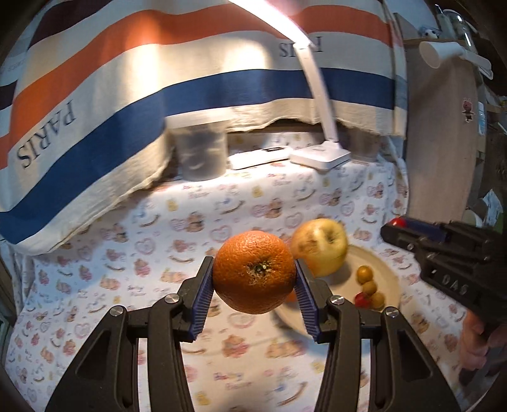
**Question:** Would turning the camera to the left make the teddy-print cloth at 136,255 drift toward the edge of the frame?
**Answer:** no

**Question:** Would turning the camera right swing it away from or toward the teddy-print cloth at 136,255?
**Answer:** away from

